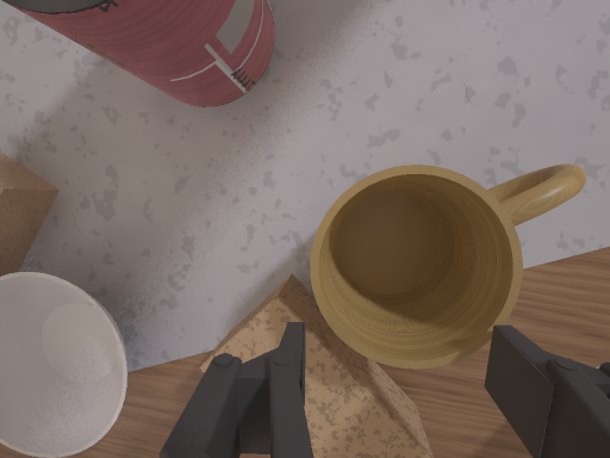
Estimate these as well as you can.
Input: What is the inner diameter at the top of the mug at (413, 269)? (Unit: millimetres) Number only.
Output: 64
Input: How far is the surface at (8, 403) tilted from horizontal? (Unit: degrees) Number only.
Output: 53
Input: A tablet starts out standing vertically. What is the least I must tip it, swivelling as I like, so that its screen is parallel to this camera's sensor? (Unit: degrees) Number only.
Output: 82
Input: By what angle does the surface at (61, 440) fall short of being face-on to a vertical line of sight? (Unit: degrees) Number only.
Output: 57
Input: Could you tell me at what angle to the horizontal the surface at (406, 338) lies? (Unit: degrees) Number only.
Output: 87
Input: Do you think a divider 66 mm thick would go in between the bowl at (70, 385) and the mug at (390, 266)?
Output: yes
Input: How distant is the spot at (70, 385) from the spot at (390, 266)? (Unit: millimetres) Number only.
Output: 200
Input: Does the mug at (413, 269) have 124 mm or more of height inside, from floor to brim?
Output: no
